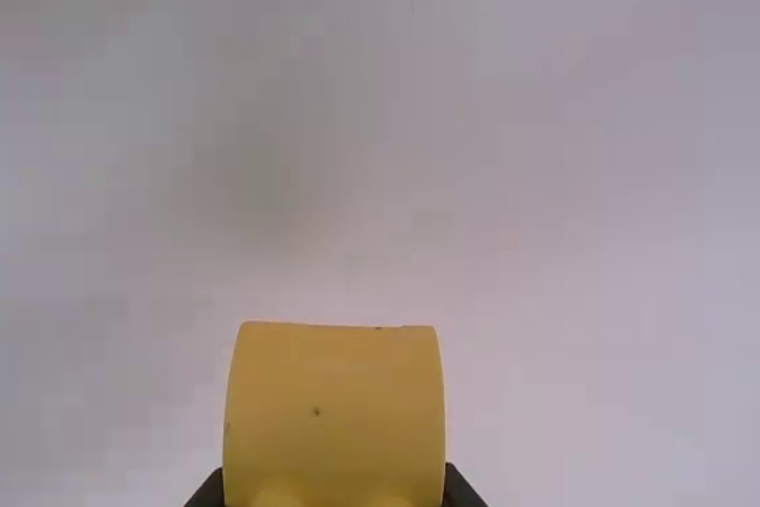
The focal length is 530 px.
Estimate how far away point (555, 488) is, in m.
0.224
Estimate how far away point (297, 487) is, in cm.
7.7
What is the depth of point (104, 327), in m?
0.163
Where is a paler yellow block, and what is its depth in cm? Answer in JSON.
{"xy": [334, 423], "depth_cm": 7.8}
